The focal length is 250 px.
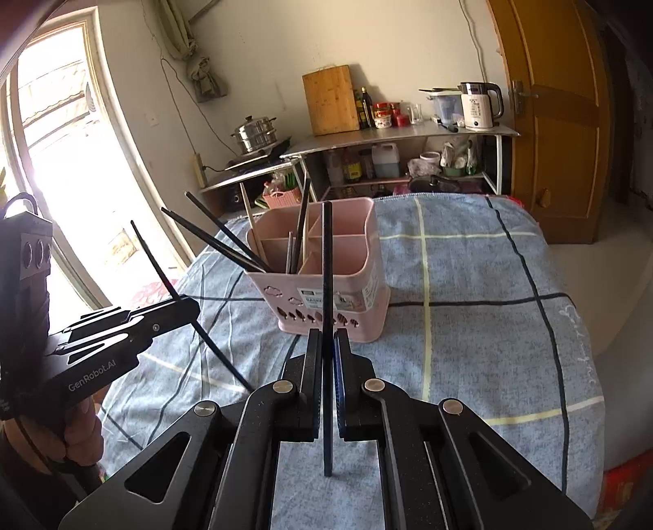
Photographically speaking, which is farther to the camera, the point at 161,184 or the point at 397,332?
the point at 161,184

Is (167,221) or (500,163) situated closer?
(500,163)

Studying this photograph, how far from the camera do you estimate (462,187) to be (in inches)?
47.23

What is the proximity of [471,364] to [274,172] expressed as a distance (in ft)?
4.638

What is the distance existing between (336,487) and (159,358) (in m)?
0.367

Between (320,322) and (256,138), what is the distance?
1.367m

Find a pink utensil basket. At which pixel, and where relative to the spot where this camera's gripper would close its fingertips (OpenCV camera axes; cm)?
(367,294), offset (4.3, -1.6, 12.5)

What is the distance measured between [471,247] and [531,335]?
18.7 cm

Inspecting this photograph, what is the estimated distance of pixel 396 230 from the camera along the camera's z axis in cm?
45.0

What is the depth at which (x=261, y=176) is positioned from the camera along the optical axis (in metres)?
1.455

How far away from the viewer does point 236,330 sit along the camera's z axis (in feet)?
1.213

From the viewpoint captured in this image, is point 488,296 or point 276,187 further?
point 276,187

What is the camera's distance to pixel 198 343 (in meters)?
0.367

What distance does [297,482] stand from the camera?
0.602 ft

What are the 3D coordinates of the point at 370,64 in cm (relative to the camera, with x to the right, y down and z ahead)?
(27.1, -125.0, 109.1)

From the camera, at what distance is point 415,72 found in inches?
41.31

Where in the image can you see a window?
[61, 163]

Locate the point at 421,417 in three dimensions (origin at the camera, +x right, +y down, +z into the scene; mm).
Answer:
(31, 46, 66)

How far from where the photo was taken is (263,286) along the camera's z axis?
294mm
